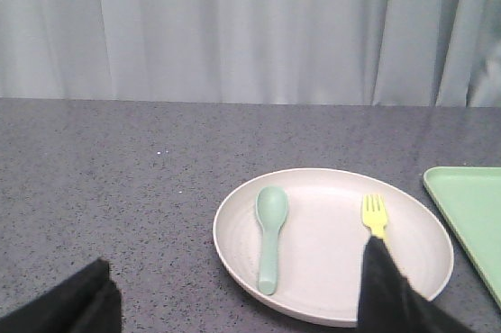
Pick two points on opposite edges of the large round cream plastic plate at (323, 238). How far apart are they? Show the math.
True size ≈ 21.3 cm
Opposite edges: (214, 226), (451, 268)
Size in the image = √((451 - 214)² + (268 - 226)²) = 241 px
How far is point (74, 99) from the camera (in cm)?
74.3
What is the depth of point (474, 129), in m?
0.676
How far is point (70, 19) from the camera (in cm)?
66.9
